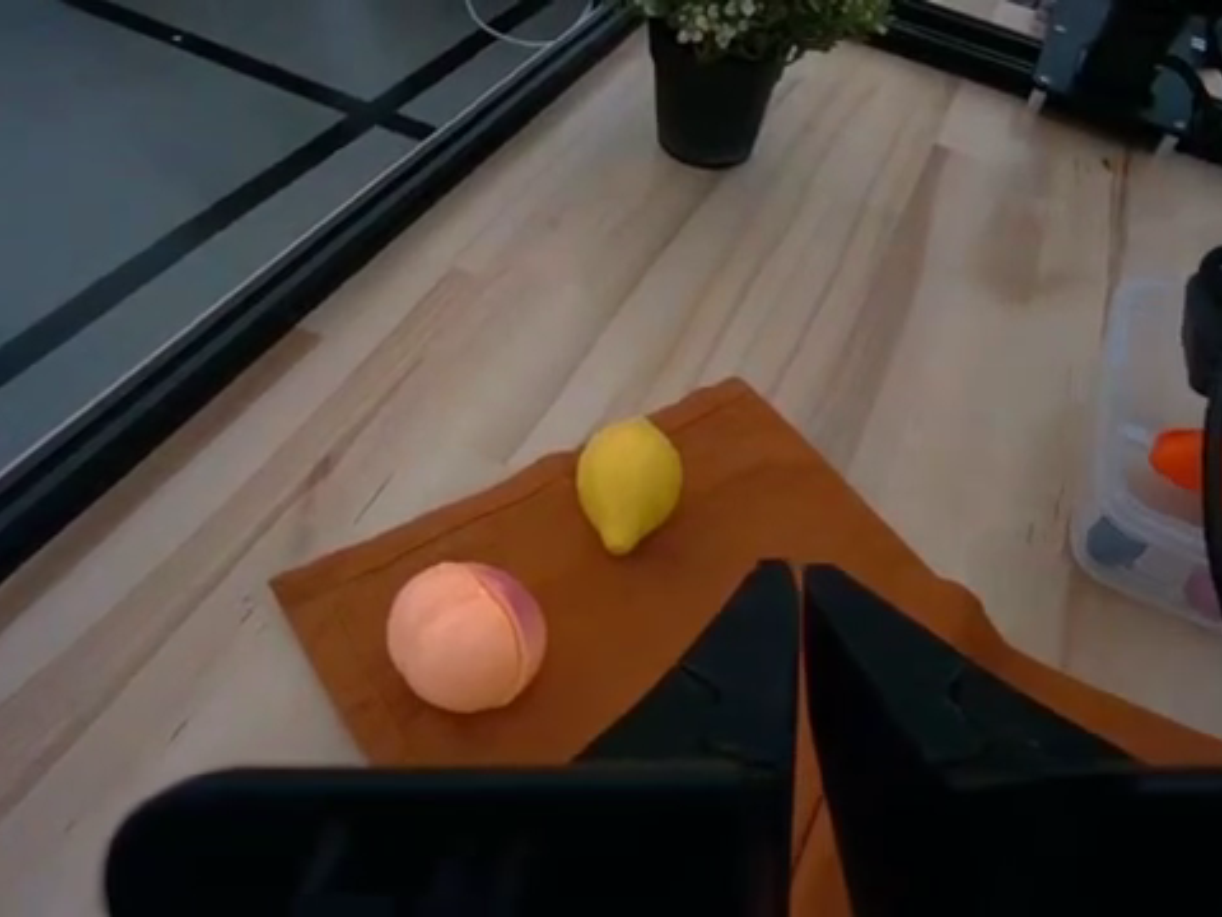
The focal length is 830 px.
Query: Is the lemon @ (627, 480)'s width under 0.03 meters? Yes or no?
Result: No.
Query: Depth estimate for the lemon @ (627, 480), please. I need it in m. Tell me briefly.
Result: The camera depth at the lemon @ (627, 480) is 0.330 meters.
